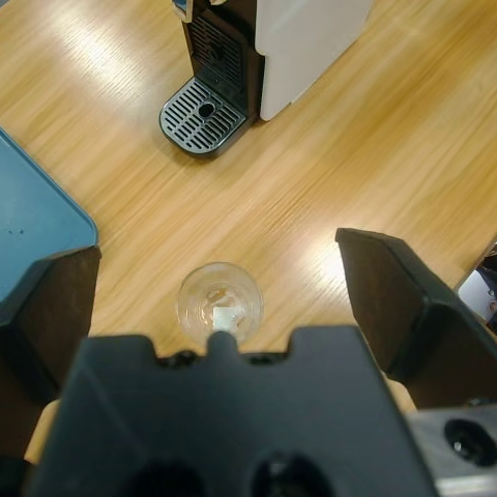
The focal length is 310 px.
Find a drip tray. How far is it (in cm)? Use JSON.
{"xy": [197, 119], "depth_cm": 34.5}
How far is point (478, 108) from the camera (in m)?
0.355
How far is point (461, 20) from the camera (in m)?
0.380
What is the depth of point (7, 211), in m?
0.364
